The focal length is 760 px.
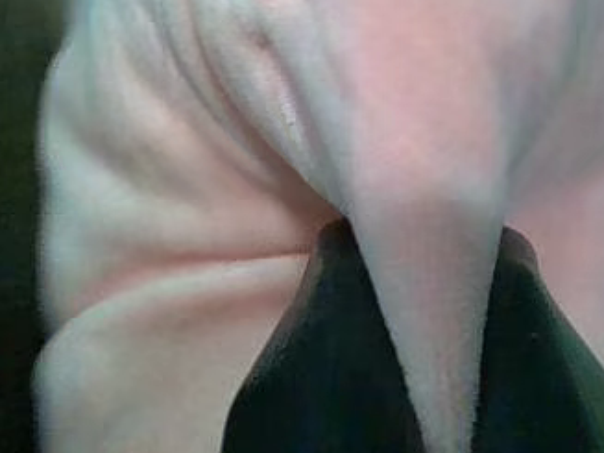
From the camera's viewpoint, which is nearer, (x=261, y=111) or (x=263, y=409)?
(x=263, y=409)

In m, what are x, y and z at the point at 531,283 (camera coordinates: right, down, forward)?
(0.020, 0.005, 0.067)

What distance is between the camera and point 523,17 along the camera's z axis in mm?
88

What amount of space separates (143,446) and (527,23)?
8.0 cm

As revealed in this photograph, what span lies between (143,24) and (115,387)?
0.057 meters

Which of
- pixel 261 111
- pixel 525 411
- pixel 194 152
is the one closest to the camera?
pixel 525 411

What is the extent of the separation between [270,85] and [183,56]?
3.1 cm

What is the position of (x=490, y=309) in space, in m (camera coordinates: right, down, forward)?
(0.017, 0.007, 0.067)

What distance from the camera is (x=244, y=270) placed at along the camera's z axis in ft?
0.378

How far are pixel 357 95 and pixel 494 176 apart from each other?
15 mm

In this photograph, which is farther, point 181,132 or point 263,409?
point 181,132

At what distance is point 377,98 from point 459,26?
17mm

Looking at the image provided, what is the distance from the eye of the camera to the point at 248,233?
0.114 metres

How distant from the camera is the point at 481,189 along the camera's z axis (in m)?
0.070

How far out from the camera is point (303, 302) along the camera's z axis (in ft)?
0.220

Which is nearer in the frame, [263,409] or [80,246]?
[263,409]

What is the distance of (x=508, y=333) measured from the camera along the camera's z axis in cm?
6.5

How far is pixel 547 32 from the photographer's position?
9.1cm

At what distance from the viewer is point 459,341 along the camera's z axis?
0.216 ft

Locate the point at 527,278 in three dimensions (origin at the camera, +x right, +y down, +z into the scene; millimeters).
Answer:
(20, 5, 67)

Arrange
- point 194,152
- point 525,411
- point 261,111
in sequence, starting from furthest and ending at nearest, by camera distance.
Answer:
1. point 194,152
2. point 261,111
3. point 525,411

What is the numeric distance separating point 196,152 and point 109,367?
3.6 centimetres

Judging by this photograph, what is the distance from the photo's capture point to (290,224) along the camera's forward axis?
0.109 metres
